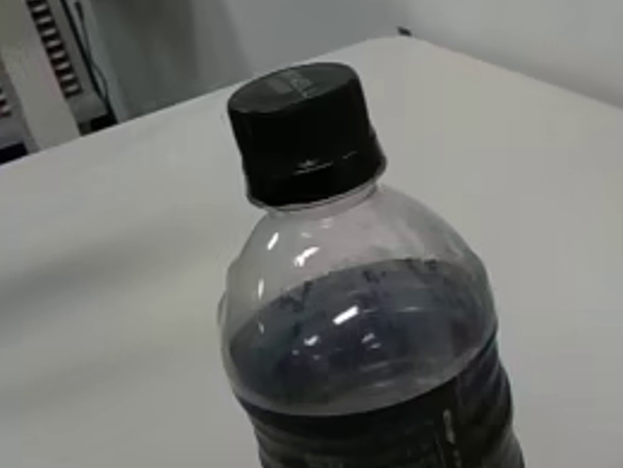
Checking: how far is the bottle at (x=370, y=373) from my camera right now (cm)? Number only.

21

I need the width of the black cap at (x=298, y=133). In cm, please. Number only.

3

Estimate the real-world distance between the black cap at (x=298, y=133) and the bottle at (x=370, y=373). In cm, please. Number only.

5

